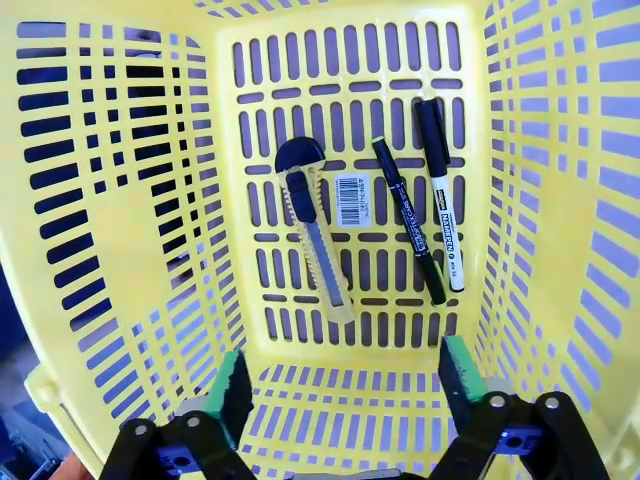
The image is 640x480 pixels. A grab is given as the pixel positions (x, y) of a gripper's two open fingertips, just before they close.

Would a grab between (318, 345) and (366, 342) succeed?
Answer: No

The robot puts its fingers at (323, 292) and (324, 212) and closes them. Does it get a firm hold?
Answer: No

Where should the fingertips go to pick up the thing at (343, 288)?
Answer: [[292, 241], [348, 235]]

